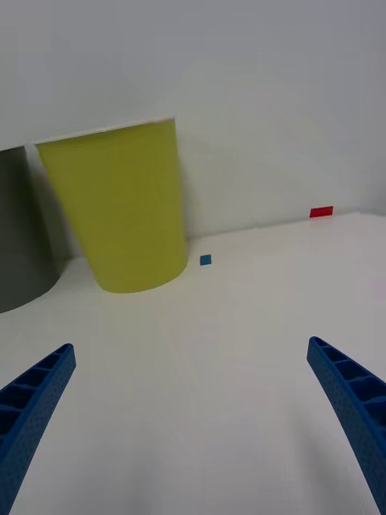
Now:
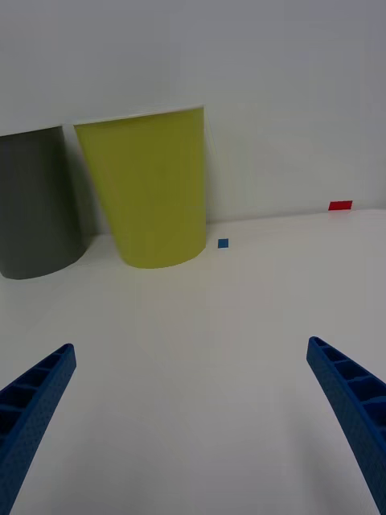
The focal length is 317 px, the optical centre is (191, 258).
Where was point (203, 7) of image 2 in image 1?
[166, 18]
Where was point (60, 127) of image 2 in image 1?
[22, 148]
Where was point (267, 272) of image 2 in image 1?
[254, 288]
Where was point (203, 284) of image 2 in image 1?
[188, 306]
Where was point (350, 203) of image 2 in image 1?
[331, 208]
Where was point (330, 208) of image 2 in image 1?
[311, 215]
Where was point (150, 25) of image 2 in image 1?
[113, 38]
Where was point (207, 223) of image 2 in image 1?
[187, 239]
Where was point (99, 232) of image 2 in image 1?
[72, 256]
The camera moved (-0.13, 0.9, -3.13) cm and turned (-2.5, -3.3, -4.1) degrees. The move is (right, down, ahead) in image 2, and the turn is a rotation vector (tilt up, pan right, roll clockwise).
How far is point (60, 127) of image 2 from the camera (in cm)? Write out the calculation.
Same point in image 1: (22, 148)
Lens distortion: small
With the camera's turn undone = (22, 148) rotated by (2.5, 3.3, 4.1) degrees = (51, 124)
Shift in x = 51 − 60 = -9 px, too small to triangulate
Depth ≈ 51.3 cm
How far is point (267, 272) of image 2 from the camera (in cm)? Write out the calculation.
Same point in image 1: (254, 288)
Lens distortion: small
With the camera's turn undone = (254, 288) rotated by (2.5, 3.3, 4.1) degrees = (271, 280)
Shift in y = 280 − 272 = 8 px, too small to triangulate
Depth ≈ 45.8 cm
